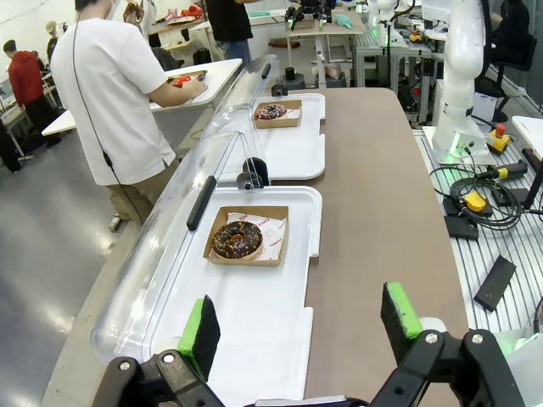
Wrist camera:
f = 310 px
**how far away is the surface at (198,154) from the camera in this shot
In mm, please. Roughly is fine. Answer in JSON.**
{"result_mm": 499}

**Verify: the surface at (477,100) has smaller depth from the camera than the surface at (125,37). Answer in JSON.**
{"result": false}

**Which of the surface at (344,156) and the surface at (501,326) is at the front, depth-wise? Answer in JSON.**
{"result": "surface at (501,326)"}

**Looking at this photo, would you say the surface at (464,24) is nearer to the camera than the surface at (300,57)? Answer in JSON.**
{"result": true}

